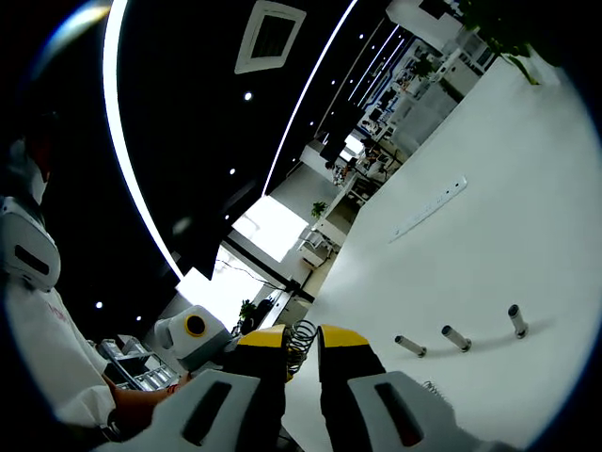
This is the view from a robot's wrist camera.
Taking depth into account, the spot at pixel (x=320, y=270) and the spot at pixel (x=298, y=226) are 135 cm apart.
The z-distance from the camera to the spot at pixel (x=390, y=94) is 494 cm.
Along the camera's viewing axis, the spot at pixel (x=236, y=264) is 455 cm out.
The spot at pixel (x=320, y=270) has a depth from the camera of 479 cm.
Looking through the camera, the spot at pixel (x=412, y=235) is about 45 cm away.
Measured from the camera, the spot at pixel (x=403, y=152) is 94 cm away.
